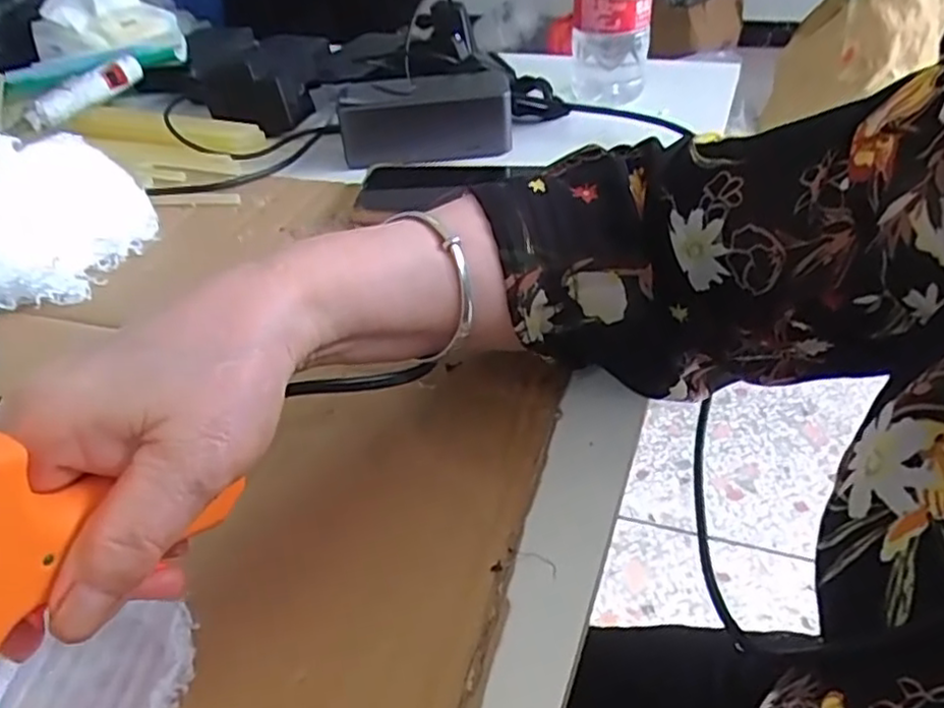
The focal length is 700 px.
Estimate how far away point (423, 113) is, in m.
0.51
